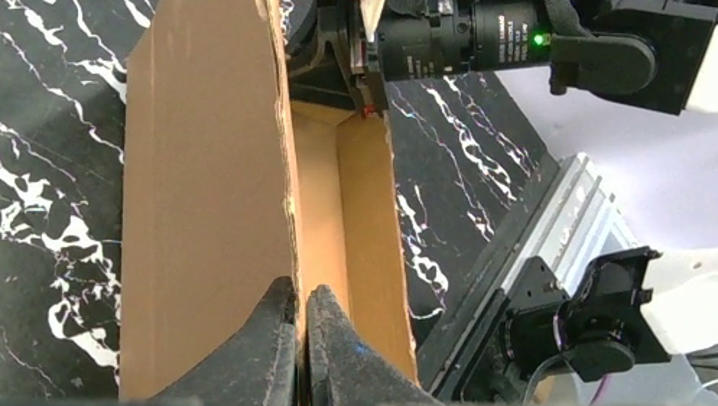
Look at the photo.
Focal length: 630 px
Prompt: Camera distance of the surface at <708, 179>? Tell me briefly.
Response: Approximately 72.5 centimetres.

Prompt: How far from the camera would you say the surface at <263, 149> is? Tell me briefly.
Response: It's 16.2 centimetres away.

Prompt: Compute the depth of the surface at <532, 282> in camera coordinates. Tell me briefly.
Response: Approximately 63.5 centimetres.

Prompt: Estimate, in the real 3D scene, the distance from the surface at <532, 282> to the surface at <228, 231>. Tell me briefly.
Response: I'd say 50.6 centimetres.

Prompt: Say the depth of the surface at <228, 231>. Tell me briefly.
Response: Its depth is about 18.0 centimetres.

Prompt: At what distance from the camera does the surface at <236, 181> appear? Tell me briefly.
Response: Around 17.9 centimetres.

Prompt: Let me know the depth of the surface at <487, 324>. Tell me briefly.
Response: Roughly 57.7 centimetres.

